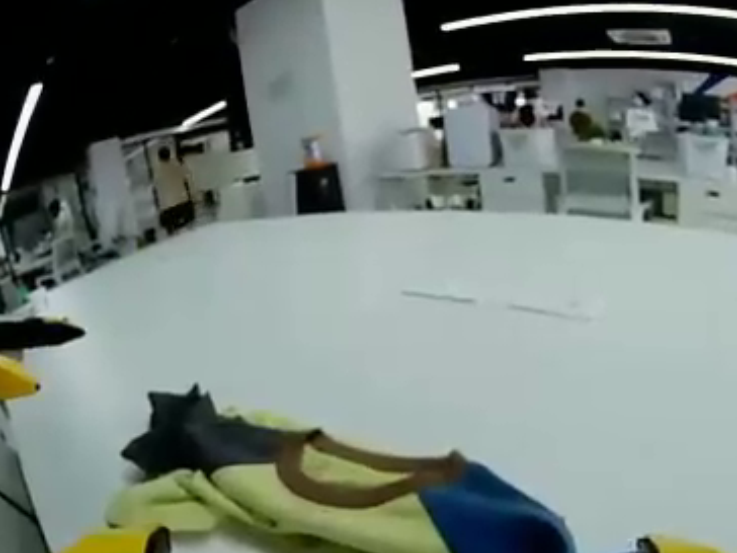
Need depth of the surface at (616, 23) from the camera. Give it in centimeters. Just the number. 453
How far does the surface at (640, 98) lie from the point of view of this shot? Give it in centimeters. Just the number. 511
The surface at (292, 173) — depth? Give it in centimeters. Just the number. 289
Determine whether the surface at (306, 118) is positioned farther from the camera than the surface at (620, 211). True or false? true
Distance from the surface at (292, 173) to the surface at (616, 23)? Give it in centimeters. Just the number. 514
